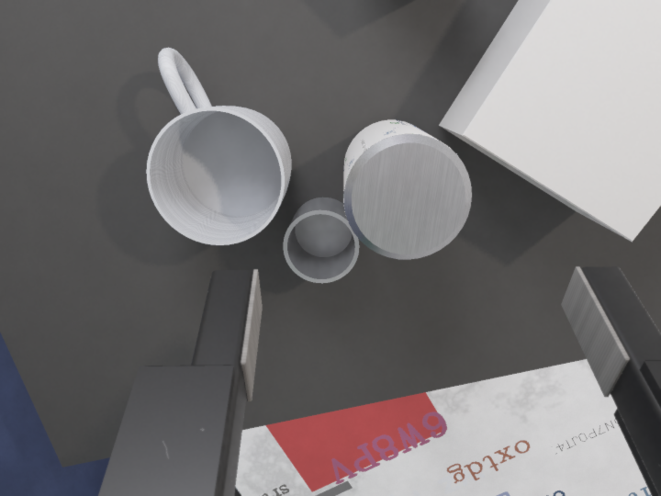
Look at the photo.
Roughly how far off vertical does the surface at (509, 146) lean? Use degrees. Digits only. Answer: 90
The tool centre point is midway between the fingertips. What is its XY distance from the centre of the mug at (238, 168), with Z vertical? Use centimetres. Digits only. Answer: 10.0
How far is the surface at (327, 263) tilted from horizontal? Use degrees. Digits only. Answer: 88
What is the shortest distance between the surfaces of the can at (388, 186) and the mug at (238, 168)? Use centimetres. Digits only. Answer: 3.6
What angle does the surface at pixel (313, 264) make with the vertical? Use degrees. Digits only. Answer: 2
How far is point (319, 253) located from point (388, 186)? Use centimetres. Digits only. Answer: 14.5
